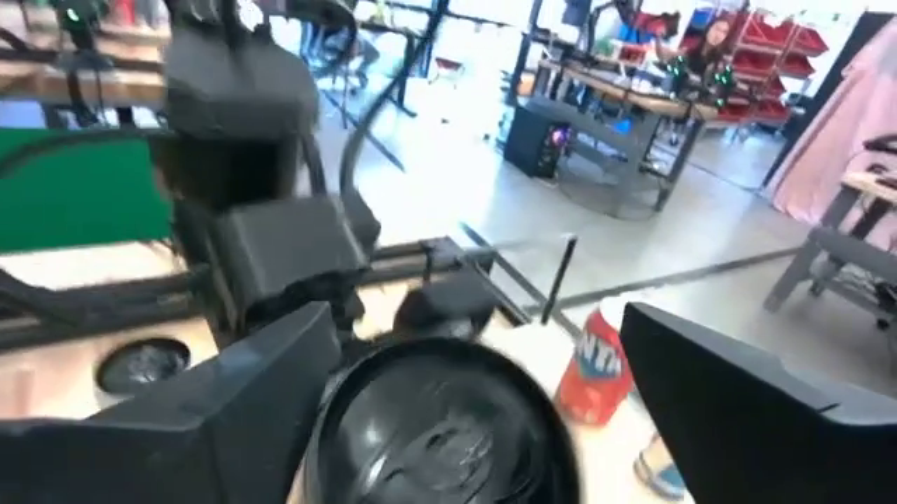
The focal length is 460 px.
Input: side-to-side offset of the Coke can near (596, 382) from fingertips
Output: Right 135 millimetres
Input: Is the Coke can near (596, 382) beyond where the jaws end up after a 700 millimetres advance along their pointing direction? Yes or no?
Output: No
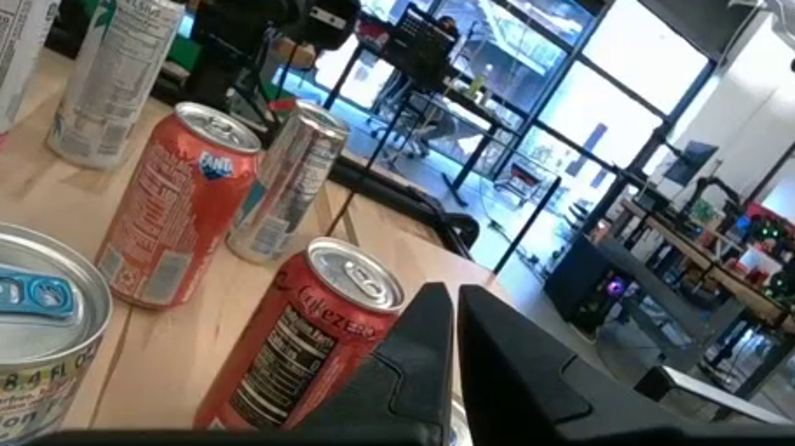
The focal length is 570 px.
Input: side-to-side offset of the red can near (196, 169) from fingertips
Output: Left 133 millimetres
Input: Is the red can near (196, 169) beyond where the jaws end up after a 400 millimetres advance along their pointing direction? Yes or no?
Output: No
